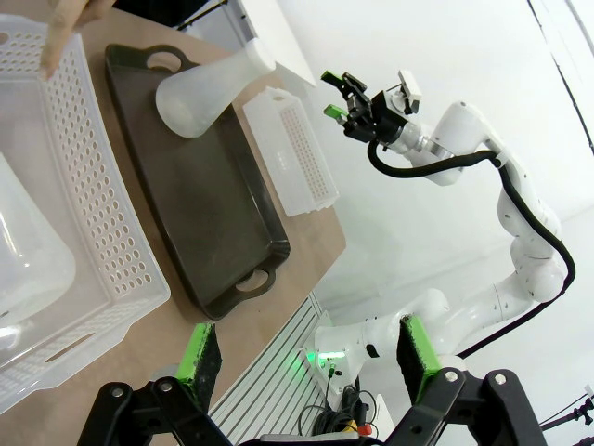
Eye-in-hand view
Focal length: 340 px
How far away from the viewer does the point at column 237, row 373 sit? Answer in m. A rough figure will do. 0.43 m
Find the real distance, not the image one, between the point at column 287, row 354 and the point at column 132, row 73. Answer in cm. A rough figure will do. 72 cm
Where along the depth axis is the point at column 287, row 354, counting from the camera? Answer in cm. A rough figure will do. 83 cm
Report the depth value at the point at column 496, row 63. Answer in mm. 1298 mm
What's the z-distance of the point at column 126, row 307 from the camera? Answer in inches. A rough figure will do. 11 in
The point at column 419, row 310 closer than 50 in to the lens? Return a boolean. true
